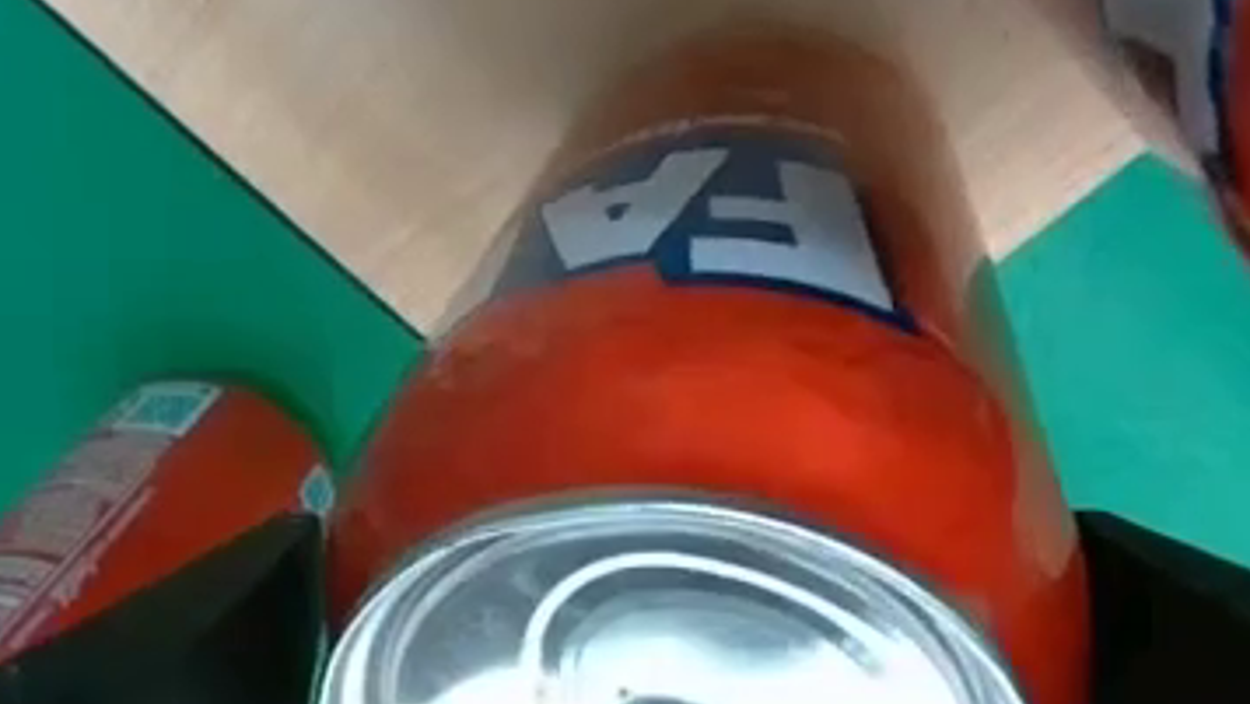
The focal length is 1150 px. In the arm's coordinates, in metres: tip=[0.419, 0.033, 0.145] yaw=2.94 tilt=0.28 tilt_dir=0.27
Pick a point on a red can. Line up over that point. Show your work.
Red can: pixel (684, 674)
Where the gripper would land: (714, 570)
Gap right in the image ≈ 0.002 m
Gap up in the image ≈ 0.006 m, after correcting for the viewing angle (in raw pixels, the point is below the landing spot)
Image right, in the arm's axes = (cos(yaw), sin(yaw)) = (cos(2.94), sin(2.94)) = (-0.980, 0.200)
Image up, in the arm's axes = (-sin(yaw), cos(yaw)) = (-0.200, -0.980)
Move = gap right × image right + gap up × image up = 0.002 × (-0.980, 0.200) + 0.006 × (-0.200, -0.980) = (-0.003, -0.005) m
Target = tip + move = (0.419, 0.033) + (-0.003, -0.005) = (0.416, 0.028) m
Length of the move = √((-0.003)² + (-0.005)²) = 0.006 m
Already lined up (within 0.02 m)? 0.006 < 0.02, so yes
